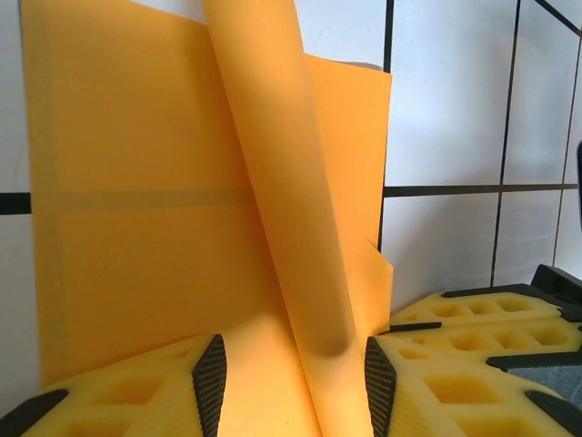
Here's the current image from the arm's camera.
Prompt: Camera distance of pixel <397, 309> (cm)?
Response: 14.4 centimetres

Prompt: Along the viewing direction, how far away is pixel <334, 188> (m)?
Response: 0.113 metres

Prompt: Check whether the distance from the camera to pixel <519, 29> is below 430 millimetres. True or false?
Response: True

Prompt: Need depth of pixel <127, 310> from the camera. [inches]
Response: 3.1 inches

